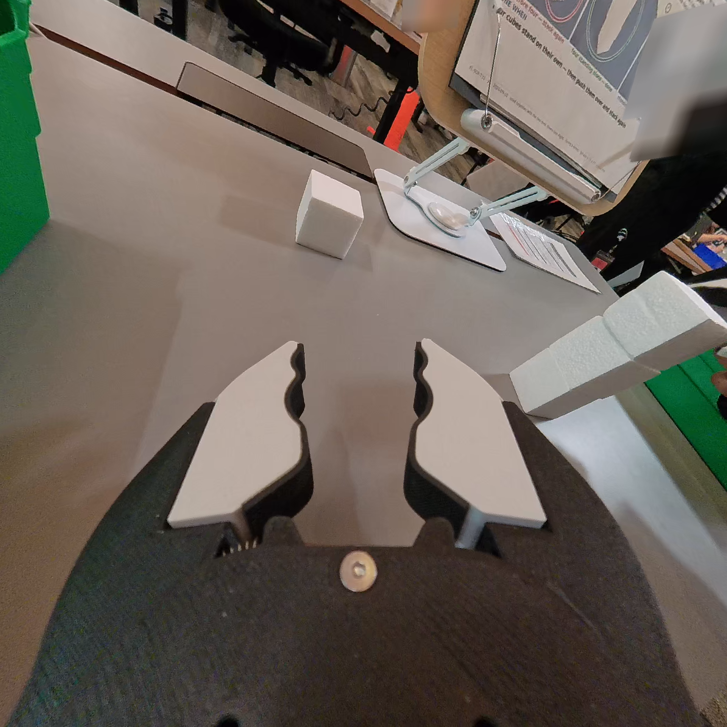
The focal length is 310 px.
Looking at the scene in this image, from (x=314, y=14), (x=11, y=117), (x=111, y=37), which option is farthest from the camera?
(x=314, y=14)

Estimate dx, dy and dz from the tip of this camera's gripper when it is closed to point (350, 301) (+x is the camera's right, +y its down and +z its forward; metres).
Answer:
(-0.010, -0.047, 0.134)

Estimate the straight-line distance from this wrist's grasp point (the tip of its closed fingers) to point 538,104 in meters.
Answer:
0.34

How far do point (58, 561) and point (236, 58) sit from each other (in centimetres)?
339.2

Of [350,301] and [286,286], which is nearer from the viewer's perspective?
[286,286]

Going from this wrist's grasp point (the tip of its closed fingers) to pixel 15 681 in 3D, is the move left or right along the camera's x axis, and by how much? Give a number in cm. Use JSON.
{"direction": "left", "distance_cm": 11.0}

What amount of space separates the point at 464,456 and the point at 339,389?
150 mm

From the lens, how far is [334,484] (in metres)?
0.18

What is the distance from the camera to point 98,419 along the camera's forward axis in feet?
0.47

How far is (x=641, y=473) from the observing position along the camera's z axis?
1.129 feet

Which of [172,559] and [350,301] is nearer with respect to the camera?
[172,559]

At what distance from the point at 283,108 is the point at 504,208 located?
0.36m

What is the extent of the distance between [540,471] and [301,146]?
0.48m

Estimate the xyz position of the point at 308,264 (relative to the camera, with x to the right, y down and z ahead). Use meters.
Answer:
(-0.050, -0.091, 0.279)

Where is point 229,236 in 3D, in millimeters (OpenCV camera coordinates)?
(-111, -105, 252)

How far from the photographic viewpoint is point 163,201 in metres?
0.24

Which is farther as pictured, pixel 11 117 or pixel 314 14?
pixel 314 14

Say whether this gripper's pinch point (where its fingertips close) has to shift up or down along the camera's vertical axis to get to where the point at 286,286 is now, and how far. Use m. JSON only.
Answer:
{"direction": "up", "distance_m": 0.054}

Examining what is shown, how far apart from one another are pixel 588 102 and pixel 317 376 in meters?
0.40

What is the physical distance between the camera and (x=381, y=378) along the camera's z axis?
243mm

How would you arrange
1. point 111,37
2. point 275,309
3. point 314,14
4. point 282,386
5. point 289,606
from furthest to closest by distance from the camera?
point 314,14, point 111,37, point 275,309, point 282,386, point 289,606

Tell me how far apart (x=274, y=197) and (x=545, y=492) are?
1.120 ft

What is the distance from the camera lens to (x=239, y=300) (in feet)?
0.72

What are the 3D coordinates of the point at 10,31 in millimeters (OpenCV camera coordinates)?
(-148, -139, 128)

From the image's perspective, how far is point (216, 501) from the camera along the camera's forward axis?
0.06m

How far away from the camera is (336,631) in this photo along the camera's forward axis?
0.04 metres

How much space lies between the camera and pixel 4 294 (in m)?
0.15
